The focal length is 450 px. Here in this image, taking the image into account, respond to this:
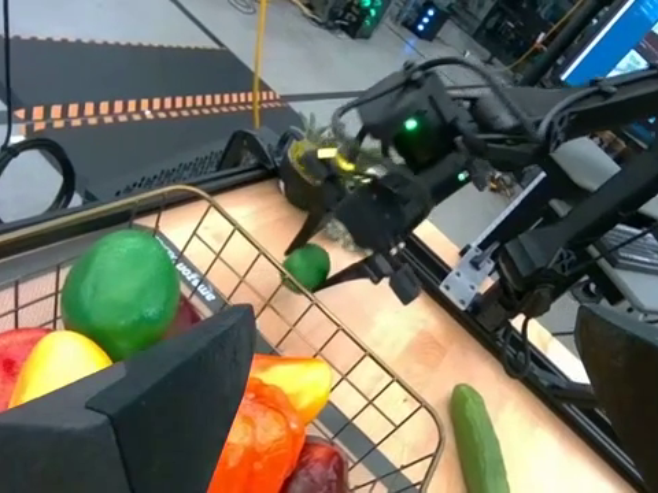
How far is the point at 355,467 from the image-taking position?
1.314ft

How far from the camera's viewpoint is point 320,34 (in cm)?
389.9

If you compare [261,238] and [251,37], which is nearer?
[261,238]

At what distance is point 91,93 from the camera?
1883 millimetres

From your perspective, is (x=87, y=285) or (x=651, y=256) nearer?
(x=87, y=285)

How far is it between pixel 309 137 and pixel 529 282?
1.171ft

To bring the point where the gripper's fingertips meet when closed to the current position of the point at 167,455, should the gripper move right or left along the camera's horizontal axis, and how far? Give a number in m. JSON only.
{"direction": "left", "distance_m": 0.047}

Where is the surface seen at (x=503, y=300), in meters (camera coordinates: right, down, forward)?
(0.245, 0.076, 0.600)

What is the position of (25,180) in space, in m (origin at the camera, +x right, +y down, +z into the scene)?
(-0.924, -0.203, 1.448)

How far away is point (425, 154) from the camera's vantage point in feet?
1.271

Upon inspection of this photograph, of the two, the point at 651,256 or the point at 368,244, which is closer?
the point at 368,244

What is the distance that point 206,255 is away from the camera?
49.3cm

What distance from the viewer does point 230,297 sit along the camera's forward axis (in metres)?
0.469

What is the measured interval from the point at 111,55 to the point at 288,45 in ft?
5.005

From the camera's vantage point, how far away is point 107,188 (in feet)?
2.847

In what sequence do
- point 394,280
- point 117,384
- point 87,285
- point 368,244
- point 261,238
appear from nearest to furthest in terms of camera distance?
1. point 117,384
2. point 87,285
3. point 368,244
4. point 394,280
5. point 261,238

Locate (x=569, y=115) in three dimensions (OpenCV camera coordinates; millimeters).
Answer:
(221, -120, 387)

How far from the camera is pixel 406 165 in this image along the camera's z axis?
0.403m

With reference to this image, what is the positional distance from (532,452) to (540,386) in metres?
0.103

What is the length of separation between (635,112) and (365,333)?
365mm

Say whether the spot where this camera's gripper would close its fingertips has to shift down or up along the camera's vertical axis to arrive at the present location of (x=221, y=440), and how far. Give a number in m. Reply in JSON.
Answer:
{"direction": "down", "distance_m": 0.019}

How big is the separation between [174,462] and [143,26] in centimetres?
285.2

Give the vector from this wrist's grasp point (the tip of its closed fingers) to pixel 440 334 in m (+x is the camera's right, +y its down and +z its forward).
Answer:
(0.132, 0.101, 0.487)

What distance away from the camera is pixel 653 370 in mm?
74

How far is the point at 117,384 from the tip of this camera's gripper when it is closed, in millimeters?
65

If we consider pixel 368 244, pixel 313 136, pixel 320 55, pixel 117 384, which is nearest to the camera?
pixel 117 384

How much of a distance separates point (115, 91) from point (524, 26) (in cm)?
475.4
